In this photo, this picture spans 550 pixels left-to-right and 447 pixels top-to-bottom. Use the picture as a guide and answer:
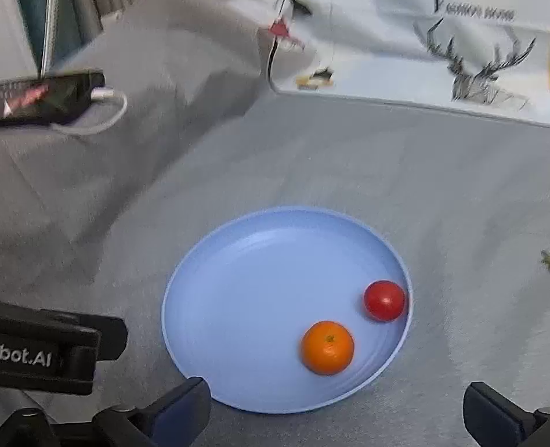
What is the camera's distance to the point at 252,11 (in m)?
0.573

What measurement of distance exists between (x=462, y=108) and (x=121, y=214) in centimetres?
45.5

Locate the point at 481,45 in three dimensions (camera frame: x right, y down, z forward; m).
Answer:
(0.302, -0.284, 0.575)

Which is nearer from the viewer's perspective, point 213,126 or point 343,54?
point 213,126

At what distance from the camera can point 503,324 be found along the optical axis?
306mm

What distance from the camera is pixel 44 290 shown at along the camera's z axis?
0.334m

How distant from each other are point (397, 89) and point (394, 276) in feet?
1.208

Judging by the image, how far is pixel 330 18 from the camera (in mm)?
646

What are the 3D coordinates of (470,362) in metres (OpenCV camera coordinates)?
(0.144, 0.102, 0.289)

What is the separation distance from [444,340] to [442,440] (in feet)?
0.268

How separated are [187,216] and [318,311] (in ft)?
0.584

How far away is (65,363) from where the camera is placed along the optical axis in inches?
4.89

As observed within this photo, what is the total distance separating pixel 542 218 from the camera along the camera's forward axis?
38.7cm

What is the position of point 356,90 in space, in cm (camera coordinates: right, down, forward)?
(11.6, -20.1, 62.4)

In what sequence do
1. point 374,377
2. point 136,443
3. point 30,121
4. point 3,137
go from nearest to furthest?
point 136,443 → point 374,377 → point 3,137 → point 30,121

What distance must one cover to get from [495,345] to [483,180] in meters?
0.213

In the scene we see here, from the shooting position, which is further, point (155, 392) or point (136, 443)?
point (155, 392)

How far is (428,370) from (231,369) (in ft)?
0.486

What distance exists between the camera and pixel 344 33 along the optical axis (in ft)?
2.150

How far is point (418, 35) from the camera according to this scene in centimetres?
61.2

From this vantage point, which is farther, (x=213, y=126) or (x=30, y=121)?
(x=213, y=126)

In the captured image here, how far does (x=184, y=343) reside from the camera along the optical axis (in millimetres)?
331

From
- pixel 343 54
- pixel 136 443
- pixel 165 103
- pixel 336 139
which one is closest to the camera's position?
pixel 136 443
